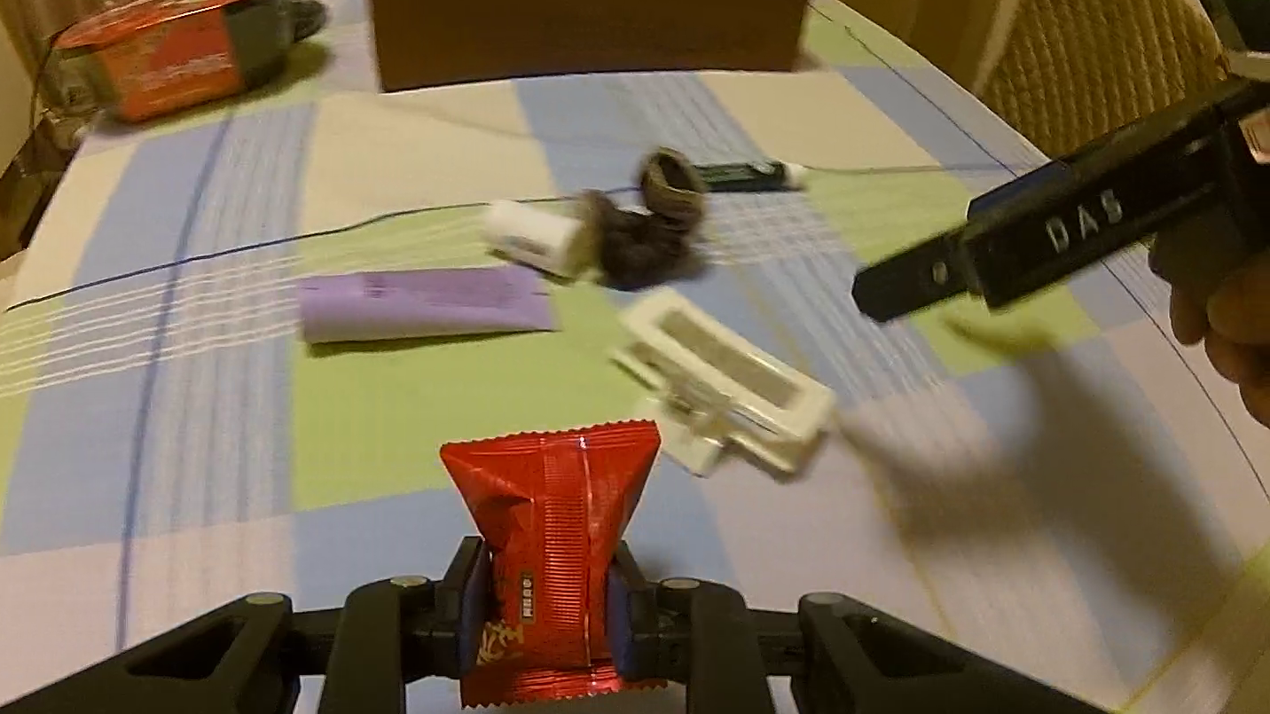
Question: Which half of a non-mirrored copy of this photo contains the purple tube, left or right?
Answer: left

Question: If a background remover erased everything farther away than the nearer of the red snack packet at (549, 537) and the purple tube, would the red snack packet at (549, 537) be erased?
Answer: no

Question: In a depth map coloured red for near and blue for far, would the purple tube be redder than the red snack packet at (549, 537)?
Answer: no

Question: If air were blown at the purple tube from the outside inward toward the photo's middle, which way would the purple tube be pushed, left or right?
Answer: right

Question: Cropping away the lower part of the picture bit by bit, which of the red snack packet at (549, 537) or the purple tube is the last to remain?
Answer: the purple tube

